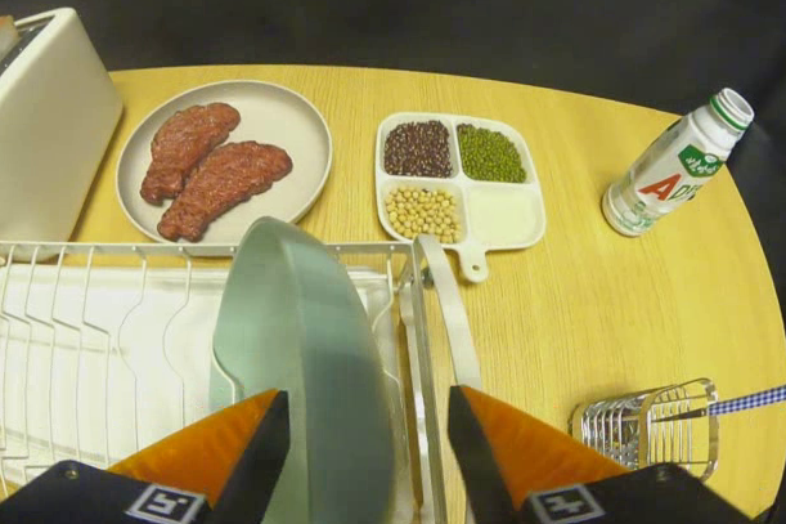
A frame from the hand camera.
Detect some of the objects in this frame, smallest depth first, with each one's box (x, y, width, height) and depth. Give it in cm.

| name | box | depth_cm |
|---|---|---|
| white bottle | [602, 88, 152, 149] | 26.1 |
| raw steak | [157, 142, 135, 100] | 34.0 |
| raw steak | [140, 103, 101, 102] | 35.6 |
| white divided tray | [374, 112, 171, 171] | 35.7 |
| round white plate | [116, 80, 216, 165] | 39.5 |

